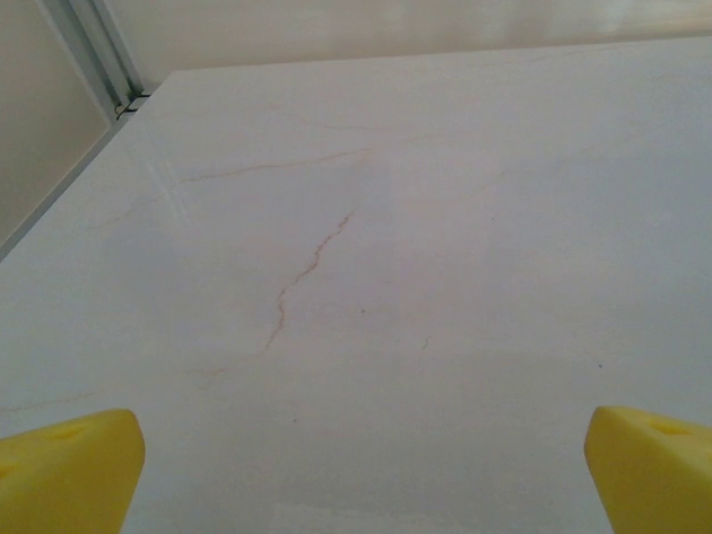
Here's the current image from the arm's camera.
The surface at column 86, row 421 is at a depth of 0.084 meters.
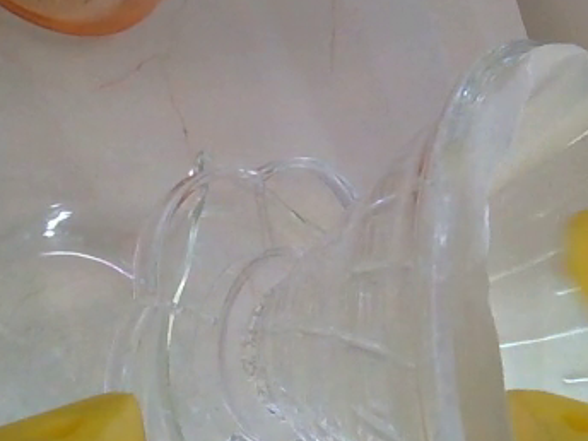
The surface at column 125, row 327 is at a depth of 0.263 meters.
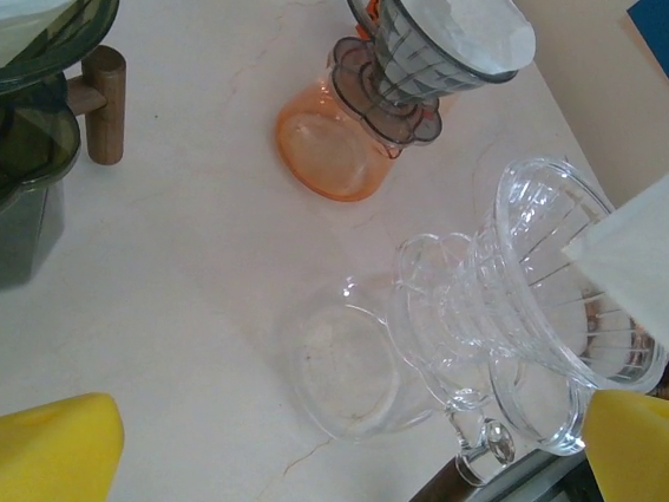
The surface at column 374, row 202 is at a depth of 0.412 meters.
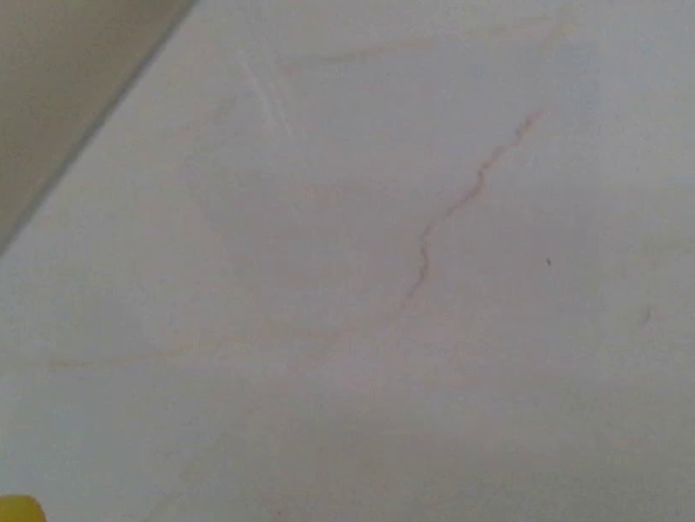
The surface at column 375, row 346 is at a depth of 0.202 meters.
